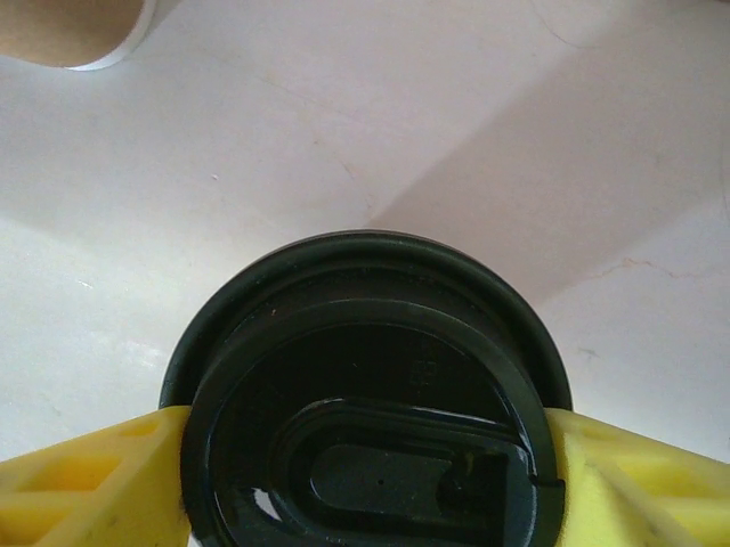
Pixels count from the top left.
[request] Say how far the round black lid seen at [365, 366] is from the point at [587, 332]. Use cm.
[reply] 14.1 cm
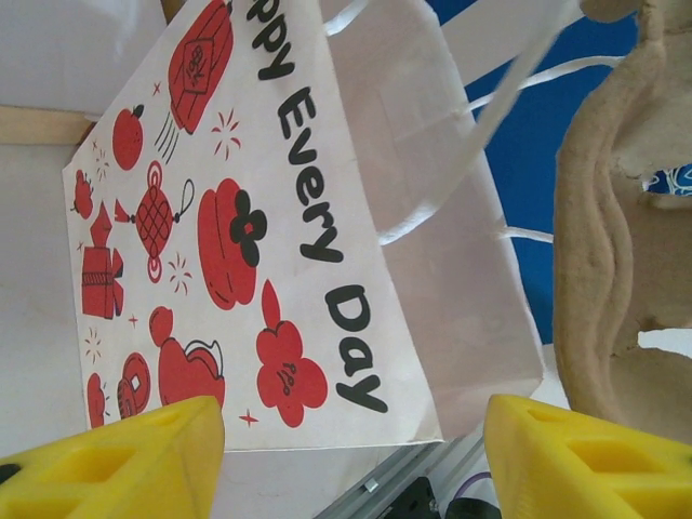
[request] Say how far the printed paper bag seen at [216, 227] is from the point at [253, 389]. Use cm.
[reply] 6.8 cm
